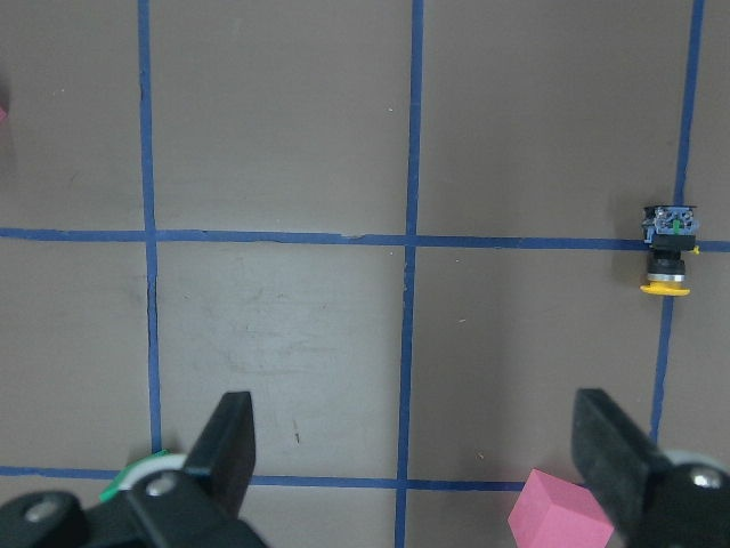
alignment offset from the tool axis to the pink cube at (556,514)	right: 13.6 cm, down: 22.2 cm
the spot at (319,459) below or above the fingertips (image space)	below
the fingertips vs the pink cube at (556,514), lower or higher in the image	higher
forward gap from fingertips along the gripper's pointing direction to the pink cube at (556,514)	25.4 cm
